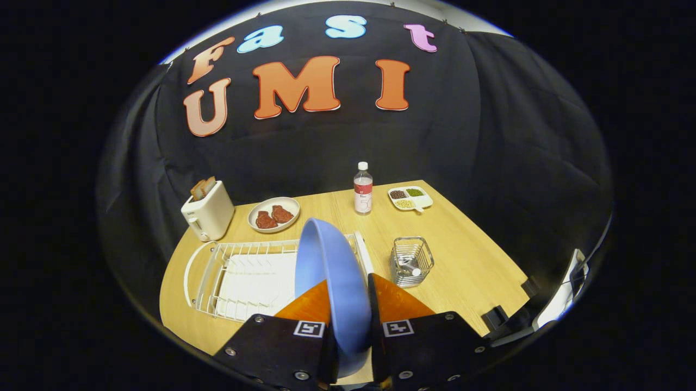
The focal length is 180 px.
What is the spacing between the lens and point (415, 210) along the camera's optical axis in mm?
595

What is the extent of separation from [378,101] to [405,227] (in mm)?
577

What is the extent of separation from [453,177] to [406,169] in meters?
0.29

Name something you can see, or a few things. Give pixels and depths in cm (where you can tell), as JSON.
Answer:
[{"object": "small wire basket", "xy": [411, 262]}, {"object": "small white divided tray", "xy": [410, 198], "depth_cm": 63.5}, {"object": "pale round dish", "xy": [273, 214], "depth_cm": 57.5}, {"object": "clear bottle", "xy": [362, 188]}, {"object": "white wire dish rack", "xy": [244, 277]}, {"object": "wooden table", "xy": [462, 260], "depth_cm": 37.3}]

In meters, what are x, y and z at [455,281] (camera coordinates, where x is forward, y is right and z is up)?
(0.322, 0.238, -0.207)

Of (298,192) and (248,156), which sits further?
(298,192)

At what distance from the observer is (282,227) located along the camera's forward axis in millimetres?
509

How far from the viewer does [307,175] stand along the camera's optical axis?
2.486 ft

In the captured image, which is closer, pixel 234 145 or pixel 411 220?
pixel 411 220

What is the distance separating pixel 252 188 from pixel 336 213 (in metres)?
0.45

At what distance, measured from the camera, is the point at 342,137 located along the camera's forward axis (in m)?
0.69

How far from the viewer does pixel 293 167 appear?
0.72 m

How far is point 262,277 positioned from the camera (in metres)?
0.36

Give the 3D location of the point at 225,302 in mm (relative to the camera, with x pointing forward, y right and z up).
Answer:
(267, -295, -265)

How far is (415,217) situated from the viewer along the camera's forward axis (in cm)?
56.0

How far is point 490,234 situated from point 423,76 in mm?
1007

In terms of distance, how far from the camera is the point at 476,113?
634mm

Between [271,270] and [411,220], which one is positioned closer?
[271,270]
